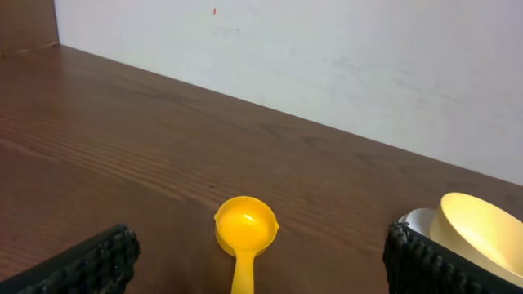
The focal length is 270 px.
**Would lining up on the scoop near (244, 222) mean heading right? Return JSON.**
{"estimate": false}

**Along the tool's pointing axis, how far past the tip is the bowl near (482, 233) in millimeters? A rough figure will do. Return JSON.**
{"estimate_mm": 176}

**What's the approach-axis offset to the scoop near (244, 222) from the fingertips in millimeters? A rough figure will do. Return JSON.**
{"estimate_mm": 167}

